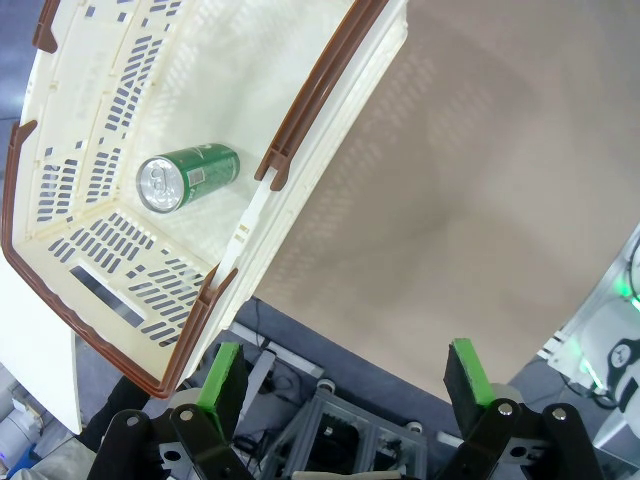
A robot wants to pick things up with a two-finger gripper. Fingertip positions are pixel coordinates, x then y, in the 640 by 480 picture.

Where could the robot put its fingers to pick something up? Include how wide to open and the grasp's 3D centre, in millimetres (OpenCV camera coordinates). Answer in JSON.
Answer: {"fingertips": [[165, 142], [189, 215]], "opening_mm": 73, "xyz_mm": [-133, -63, 319]}

